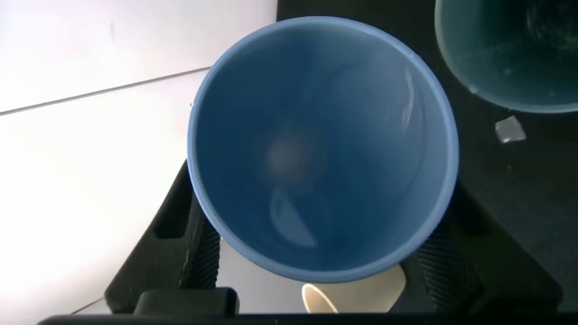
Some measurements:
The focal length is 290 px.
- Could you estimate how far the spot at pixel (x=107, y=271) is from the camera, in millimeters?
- 563 mm.
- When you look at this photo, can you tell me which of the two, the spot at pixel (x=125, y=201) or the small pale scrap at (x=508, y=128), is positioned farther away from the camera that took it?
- The spot at pixel (x=125, y=201).
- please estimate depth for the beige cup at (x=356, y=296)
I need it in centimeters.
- 30.4 cm.
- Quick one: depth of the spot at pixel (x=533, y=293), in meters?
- 0.064 m.
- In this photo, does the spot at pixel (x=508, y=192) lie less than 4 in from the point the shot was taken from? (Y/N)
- N.
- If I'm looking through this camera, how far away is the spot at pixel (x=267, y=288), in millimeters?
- 617 mm.
